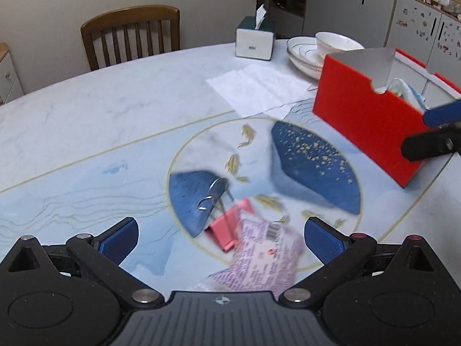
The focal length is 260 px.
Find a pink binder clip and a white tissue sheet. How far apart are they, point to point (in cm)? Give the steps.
Pink binder clip: pixel (225, 229), depth: about 24.2 cm
White tissue sheet: pixel (259, 88), depth: about 46.6 cm
Gap across the image: about 20.8 cm
Depth gap = 46.6 - 24.2 = 22.4 cm
Total distance = sqrt(gap across the image^2 + depth gap^2) = sqrt(20.8^2 + 22.4^2) = 30.6 cm
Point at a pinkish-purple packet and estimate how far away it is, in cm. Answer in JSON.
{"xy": [261, 259], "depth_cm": 19.3}
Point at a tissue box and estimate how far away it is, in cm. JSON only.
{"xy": [255, 38], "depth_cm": 54.4}
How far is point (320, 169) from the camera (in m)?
0.328
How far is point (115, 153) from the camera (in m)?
0.343
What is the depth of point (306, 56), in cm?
52.6
